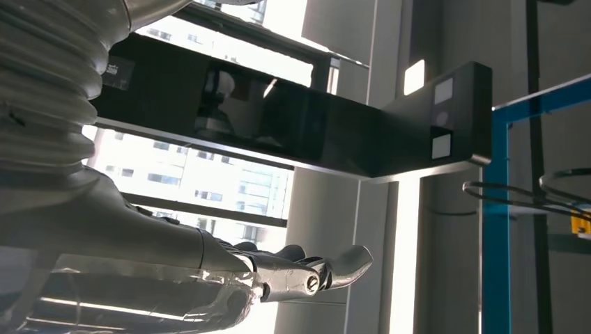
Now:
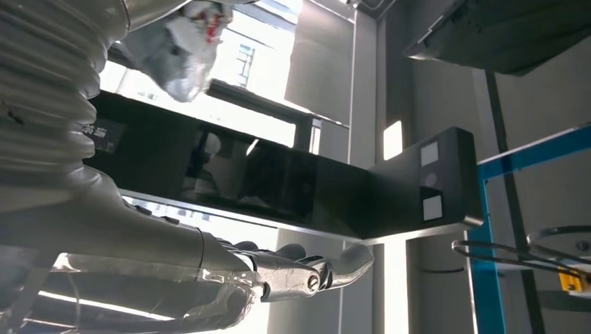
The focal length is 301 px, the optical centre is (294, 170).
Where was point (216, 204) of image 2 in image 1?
[232, 143]
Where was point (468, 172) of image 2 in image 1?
[480, 109]
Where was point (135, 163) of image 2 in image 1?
[151, 101]
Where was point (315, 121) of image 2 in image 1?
[333, 61]
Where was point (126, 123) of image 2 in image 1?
[139, 61]
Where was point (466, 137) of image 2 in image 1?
[484, 72]
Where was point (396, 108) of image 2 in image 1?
[422, 45]
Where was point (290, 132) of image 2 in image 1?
[308, 72]
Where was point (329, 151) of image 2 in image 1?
[348, 91]
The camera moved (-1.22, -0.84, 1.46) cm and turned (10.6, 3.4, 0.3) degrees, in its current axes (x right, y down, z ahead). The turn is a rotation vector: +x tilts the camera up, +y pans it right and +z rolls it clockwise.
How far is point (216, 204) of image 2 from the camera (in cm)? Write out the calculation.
Same point in image 1: (232, 143)
Lens distortion: small
Without the rotation = (232, 143) rotated by (-10.6, -3.4, -0.3) degrees = (213, 199)
Shift in y = 199 - 204 = -5 px, too small to triangulate
Estimated depth: about 47.2 cm
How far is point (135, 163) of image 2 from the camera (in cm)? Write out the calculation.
Same point in image 1: (151, 101)
Lens distortion: small
Without the rotation = (151, 101) rotated by (-10.6, -3.4, -0.3) degrees = (132, 157)
Shift in y = 157 - 163 = -6 px, too small to triangulate
Estimated depth: about 43.3 cm
